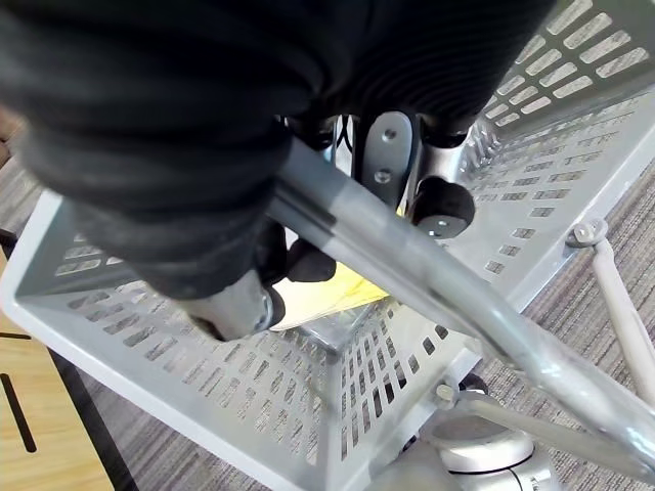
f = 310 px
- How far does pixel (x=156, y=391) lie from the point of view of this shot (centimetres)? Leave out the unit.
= 20.0
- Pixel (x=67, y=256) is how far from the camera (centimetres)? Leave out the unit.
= 20.0
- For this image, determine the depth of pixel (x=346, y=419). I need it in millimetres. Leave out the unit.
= 256
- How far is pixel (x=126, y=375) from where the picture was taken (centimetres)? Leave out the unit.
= 19.6
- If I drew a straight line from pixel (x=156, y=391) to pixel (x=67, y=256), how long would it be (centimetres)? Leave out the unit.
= 10.5
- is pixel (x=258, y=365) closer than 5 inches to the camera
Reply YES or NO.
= NO
